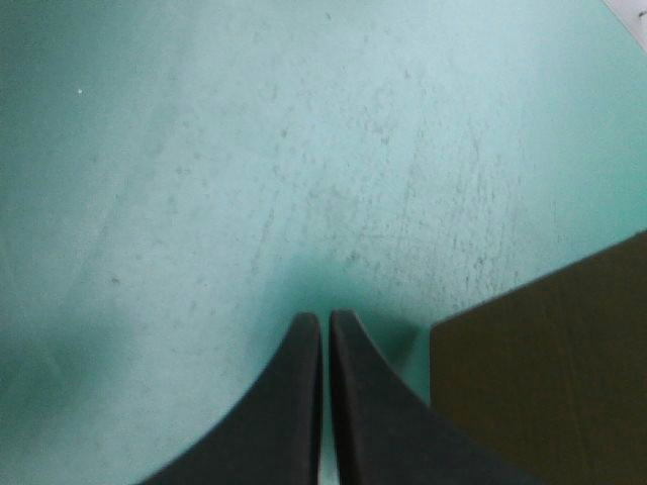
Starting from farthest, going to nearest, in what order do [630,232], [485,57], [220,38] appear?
[630,232]
[485,57]
[220,38]

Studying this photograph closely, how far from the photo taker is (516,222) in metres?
0.375

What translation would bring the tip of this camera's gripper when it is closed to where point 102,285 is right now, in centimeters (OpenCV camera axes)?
(-9.0, -0.4, 8.6)

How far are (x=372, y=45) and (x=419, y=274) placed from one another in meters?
0.147

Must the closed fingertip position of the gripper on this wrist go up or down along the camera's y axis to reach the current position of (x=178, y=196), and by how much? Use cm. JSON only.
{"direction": "up", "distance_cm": 4.1}

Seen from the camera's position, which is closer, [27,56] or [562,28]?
[27,56]

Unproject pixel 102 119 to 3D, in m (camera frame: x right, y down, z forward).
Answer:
(-0.093, -0.042, 0.216)

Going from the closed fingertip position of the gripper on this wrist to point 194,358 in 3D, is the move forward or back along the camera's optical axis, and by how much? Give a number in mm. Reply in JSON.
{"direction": "forward", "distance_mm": 103}

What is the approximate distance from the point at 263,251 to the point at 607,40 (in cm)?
45.5

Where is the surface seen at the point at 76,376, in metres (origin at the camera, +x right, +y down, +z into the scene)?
(-0.094, 0.062, 0.196)

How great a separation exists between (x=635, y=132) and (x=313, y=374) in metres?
0.545

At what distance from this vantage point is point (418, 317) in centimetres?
30.3

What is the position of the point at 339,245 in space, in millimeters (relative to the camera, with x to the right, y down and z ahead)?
(11, 15, 278)

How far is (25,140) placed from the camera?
0.652 feet

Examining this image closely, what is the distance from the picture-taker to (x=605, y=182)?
18.17 inches

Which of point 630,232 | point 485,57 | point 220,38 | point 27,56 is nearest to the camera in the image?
point 27,56

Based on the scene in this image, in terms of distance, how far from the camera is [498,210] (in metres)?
0.365

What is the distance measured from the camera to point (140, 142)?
224 mm

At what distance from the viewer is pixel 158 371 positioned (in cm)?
21.3

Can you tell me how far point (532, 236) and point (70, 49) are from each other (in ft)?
1.078

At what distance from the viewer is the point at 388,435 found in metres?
0.069

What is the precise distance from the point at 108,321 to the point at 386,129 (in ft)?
0.636

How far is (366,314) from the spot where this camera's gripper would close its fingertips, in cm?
16.4

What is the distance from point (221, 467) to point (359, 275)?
0.732 feet

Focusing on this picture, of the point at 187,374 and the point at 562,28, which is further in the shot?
the point at 562,28

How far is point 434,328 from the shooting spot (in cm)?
30.3

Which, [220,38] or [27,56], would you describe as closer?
[27,56]
